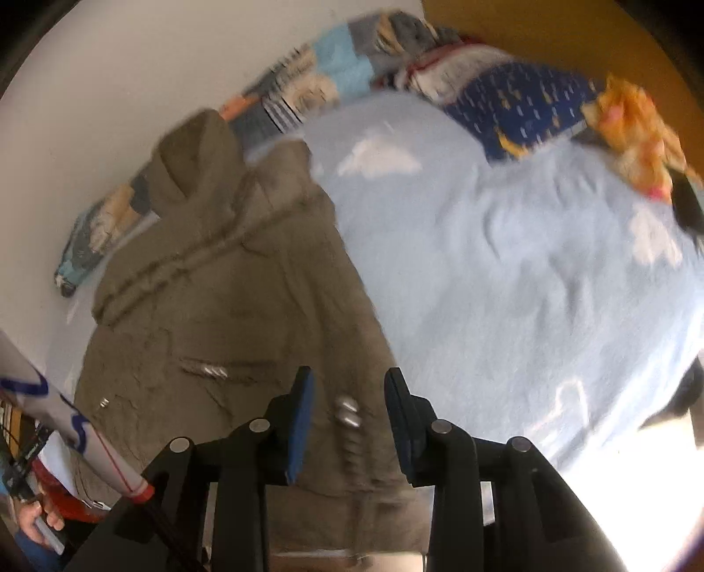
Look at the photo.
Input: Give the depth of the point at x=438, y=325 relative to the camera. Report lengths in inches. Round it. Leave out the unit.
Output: 7
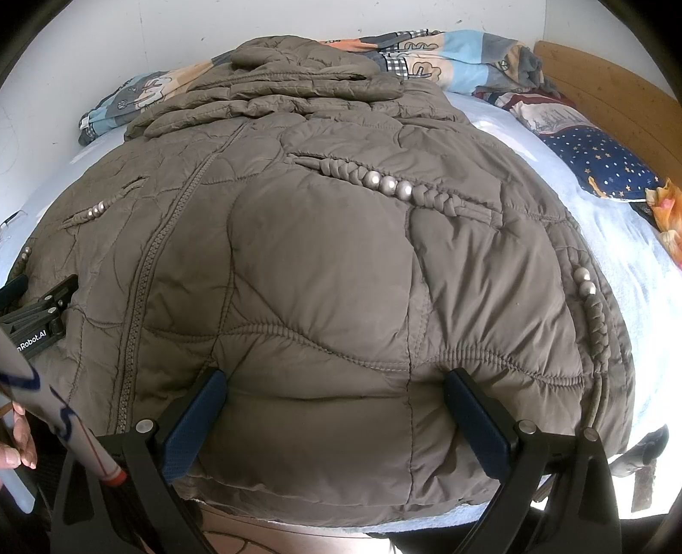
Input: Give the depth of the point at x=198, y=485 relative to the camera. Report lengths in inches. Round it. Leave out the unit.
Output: 3
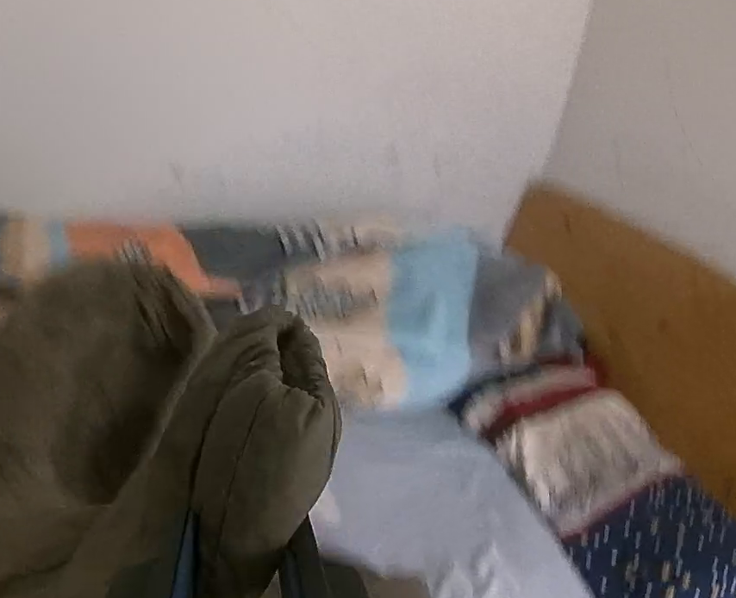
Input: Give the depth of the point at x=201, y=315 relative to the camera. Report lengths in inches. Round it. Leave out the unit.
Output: 19
